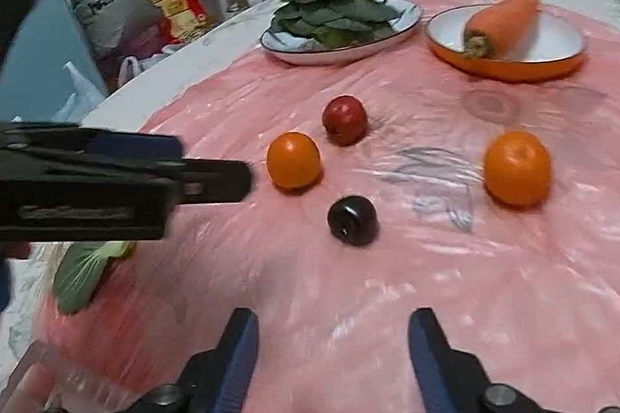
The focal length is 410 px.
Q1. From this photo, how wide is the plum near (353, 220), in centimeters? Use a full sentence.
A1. For the plum near (353, 220), the width is 2.9cm.

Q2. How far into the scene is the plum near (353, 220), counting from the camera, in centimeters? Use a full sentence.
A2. The plum near (353, 220) appears at a camera distance of 22.2cm.

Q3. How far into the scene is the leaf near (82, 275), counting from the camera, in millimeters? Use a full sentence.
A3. The depth of the leaf near (82, 275) is 244mm.

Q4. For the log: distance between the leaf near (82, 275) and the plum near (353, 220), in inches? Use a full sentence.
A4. The estimated distance from the plum near (353, 220) to the leaf near (82, 275) is 7.6in.

